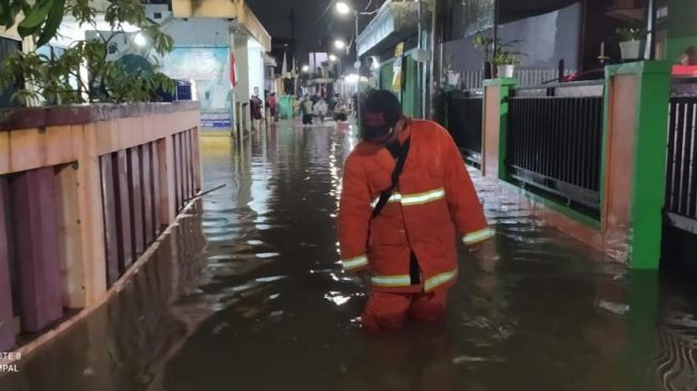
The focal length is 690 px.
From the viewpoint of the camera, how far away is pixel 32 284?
4289 mm

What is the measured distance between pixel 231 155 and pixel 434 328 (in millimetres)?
12672

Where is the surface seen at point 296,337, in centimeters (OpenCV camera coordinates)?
(-33, 89, 436)

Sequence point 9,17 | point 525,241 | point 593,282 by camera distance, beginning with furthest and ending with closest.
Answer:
point 525,241, point 593,282, point 9,17

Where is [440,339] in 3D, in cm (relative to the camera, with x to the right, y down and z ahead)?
(57, 89, 429)

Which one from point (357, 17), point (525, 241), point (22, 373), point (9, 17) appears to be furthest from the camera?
point (357, 17)

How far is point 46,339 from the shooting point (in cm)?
423

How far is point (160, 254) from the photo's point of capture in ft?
21.3

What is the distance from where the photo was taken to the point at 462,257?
6.34 m

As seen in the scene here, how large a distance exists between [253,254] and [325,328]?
2117mm

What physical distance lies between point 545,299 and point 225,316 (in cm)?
231

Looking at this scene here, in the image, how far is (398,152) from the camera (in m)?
4.18

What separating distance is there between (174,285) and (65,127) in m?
1.57

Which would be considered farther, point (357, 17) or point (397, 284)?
point (357, 17)

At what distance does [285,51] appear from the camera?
60656mm

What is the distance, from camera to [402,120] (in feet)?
13.8

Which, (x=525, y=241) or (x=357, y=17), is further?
(x=357, y=17)

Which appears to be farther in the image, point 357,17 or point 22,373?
point 357,17

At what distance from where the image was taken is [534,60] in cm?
1518

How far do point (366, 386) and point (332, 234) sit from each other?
385cm

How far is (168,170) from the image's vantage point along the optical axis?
7527 mm

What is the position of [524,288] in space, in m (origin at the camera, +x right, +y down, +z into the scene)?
(1.36, 0.72, 5.35)

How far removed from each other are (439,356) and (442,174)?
108 cm
